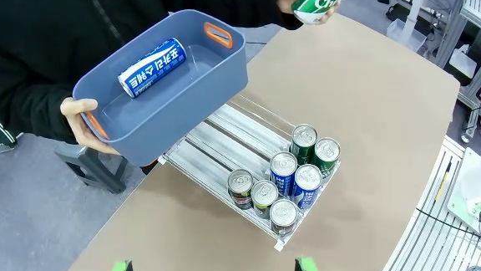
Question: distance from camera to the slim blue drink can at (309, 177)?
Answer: 53.4 centimetres or so.

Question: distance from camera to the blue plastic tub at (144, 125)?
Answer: 41.5 centimetres or so.

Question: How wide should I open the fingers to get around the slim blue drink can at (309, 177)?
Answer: Probably around 4.5 centimetres.

